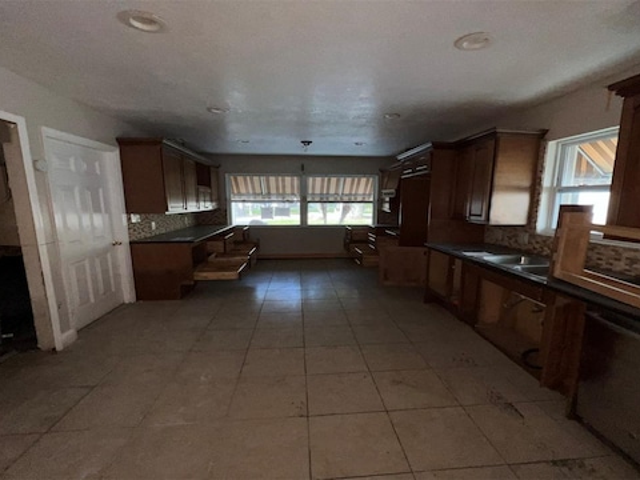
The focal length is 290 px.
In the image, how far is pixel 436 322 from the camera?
3270 millimetres

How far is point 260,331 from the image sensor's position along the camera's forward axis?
314 centimetres

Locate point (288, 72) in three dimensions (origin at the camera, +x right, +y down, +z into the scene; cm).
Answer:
(-24, -132, 227)

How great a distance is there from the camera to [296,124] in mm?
3851

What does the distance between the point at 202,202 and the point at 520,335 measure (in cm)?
537

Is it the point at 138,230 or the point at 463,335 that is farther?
the point at 138,230

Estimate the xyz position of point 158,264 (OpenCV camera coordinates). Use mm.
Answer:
(-2204, 338, 4066)

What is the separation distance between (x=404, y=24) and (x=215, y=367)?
282 centimetres

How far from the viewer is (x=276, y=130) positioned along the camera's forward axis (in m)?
4.17

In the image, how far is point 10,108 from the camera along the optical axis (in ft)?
7.98

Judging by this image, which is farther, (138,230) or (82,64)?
(138,230)

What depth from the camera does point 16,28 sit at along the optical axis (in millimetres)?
1803

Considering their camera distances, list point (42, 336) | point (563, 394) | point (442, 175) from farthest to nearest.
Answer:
point (442, 175)
point (42, 336)
point (563, 394)

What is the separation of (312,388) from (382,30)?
2449 millimetres

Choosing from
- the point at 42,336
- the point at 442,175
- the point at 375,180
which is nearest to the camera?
the point at 42,336

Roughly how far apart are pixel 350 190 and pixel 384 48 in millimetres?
5031

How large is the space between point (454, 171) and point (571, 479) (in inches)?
127

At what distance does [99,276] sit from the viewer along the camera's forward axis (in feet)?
11.7

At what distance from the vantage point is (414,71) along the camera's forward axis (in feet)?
7.16

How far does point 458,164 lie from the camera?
3.70 metres

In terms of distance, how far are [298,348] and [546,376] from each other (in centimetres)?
200

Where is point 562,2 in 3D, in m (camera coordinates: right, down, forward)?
(1.22, -1.19, 1.36)

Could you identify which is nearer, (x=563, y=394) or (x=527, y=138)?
(x=563, y=394)
